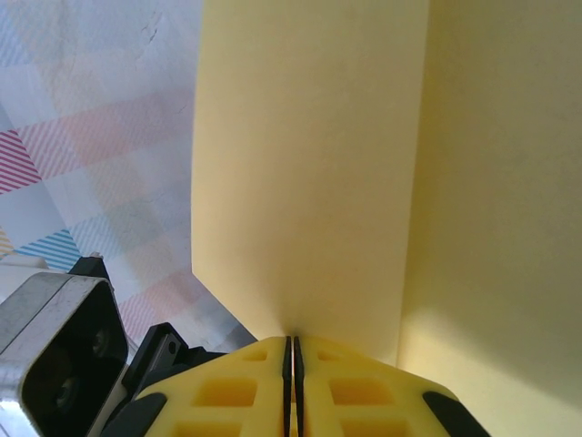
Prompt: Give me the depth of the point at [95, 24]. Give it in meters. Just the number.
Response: 0.161

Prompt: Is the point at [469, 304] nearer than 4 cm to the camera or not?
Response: No.

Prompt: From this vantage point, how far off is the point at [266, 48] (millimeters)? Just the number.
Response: 89

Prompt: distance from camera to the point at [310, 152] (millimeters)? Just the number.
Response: 90

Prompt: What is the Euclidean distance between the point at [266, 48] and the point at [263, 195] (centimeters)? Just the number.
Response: 3.9

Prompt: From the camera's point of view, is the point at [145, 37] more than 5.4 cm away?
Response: Yes.

